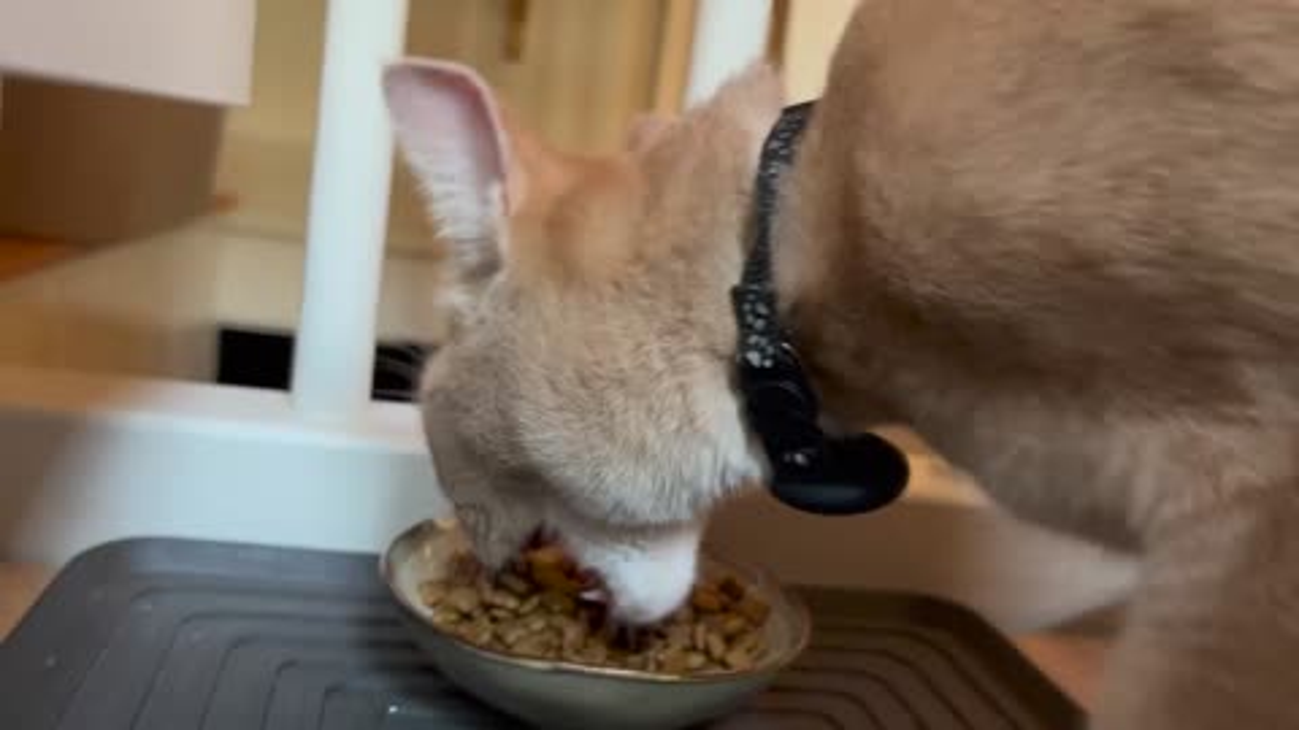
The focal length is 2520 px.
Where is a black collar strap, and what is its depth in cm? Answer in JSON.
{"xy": [786, 379], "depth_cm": 67.1}
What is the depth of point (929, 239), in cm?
62.3
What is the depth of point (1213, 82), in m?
0.600
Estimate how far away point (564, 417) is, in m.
0.698
